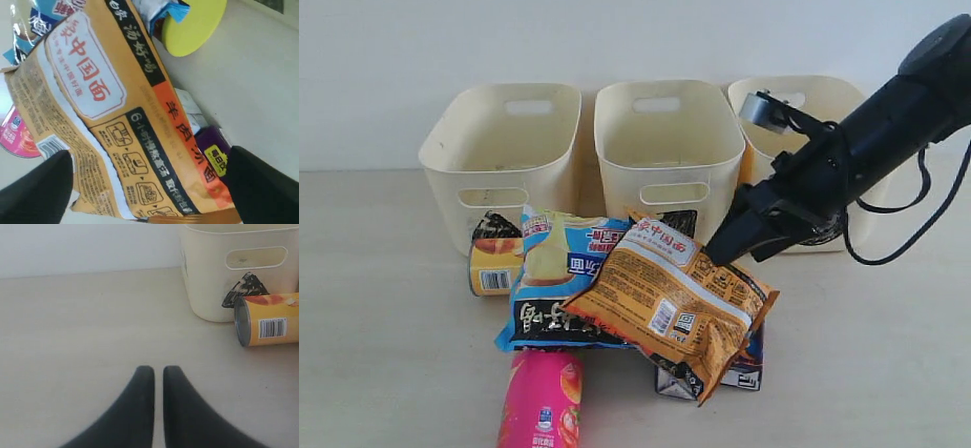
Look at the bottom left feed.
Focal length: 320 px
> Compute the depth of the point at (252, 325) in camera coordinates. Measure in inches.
Approx. 16.0 in
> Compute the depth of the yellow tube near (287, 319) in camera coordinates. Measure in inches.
Approx. 15.6 in
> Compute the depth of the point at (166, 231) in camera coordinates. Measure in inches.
Approx. 25.3 in
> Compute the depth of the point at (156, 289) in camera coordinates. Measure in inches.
Approx. 23.9 in
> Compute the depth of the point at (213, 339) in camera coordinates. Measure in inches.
Approx. 18.4 in
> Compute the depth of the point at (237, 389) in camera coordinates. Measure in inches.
Approx. 15.1 in
